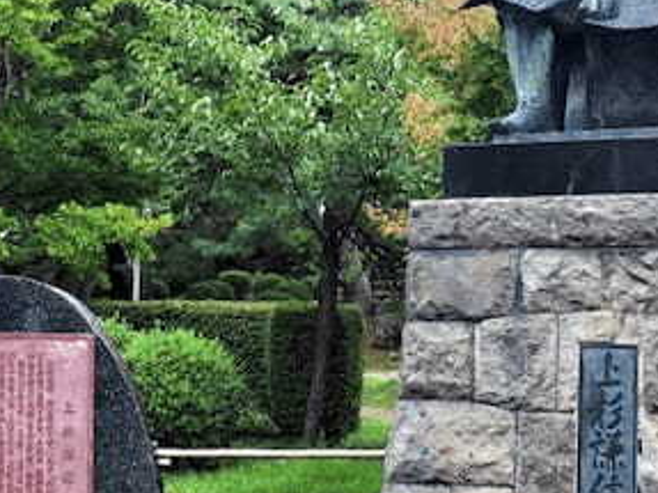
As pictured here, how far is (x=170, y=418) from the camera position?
9.57 m

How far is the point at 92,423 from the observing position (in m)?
5.05

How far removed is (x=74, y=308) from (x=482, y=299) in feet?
6.08

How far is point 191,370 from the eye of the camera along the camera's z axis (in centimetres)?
969

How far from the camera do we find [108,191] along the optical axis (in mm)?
10906

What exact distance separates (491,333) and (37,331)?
6.68 feet

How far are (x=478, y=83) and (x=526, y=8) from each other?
12.9 feet

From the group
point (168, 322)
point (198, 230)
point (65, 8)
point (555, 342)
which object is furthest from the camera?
point (198, 230)

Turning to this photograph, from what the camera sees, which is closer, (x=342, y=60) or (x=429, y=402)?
(x=429, y=402)

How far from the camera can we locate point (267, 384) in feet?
40.5

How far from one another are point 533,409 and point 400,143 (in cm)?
493

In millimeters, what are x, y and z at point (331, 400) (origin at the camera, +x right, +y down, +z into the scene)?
(24, 1582, 12202)

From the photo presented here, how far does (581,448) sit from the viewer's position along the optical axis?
13.5 ft

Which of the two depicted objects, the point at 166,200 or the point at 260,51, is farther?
the point at 166,200

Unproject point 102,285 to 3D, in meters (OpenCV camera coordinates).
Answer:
(-3.03, 0.51, 15.66)

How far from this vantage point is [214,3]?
1251 cm

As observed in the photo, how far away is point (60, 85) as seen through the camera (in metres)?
11.3

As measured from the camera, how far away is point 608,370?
4132 millimetres

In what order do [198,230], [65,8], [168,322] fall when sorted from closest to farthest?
[65,8] → [168,322] → [198,230]

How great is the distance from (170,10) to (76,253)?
2151 mm

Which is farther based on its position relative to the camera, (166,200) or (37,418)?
(166,200)

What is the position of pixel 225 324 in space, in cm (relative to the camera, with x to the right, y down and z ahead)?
(-111, 83, 1266)

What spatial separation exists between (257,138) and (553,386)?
5.33 metres
